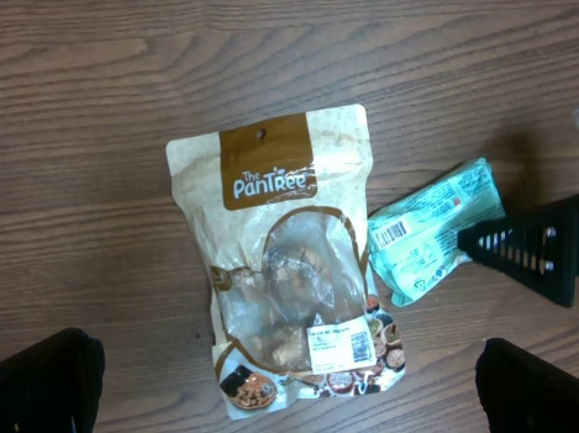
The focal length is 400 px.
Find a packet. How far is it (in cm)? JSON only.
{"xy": [268, 175], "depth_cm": 29.0}
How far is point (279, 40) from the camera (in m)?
0.319
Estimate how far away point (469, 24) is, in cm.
33.4
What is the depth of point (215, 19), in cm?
31.2
